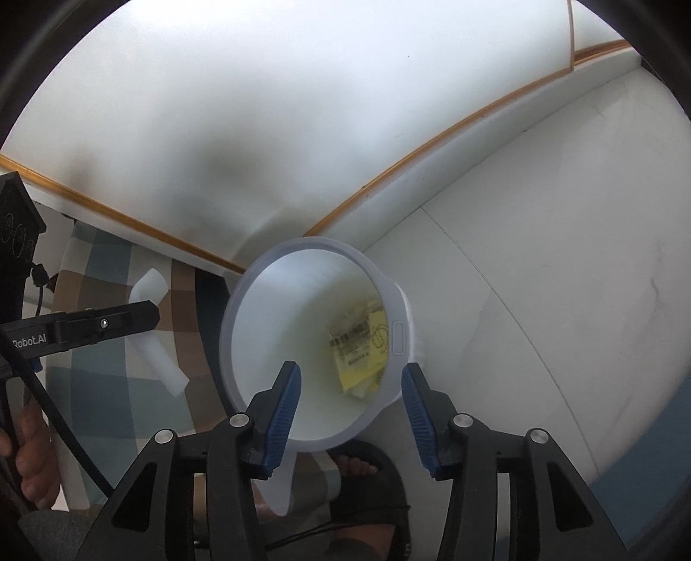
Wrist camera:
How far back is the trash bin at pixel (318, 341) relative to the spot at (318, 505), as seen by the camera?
approximately 0.126 m

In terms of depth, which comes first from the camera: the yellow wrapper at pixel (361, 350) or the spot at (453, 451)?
the spot at (453, 451)

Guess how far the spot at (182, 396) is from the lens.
approximately 0.219 m

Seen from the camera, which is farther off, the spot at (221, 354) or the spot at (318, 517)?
the spot at (318, 517)

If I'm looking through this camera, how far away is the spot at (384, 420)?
approximately 0.405 m

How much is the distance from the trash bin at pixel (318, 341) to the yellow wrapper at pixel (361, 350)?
approximately 0.071 m

